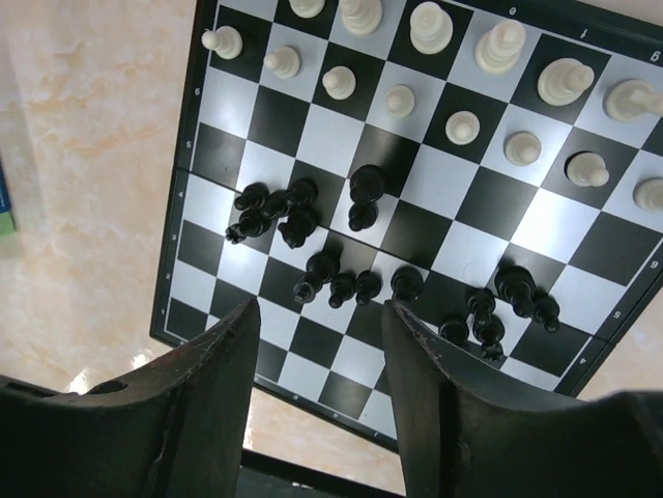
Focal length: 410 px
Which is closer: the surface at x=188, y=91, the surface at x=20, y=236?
That would be the surface at x=188, y=91.
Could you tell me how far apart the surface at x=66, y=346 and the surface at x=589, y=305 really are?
approx 0.416 m
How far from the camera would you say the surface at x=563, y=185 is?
About 0.199 m.
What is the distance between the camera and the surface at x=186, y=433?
That's 0.069 m.
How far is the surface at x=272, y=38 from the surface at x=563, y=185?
Somewhere around 0.166 m.
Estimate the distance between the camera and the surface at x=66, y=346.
Somewhere near 0.369 m.
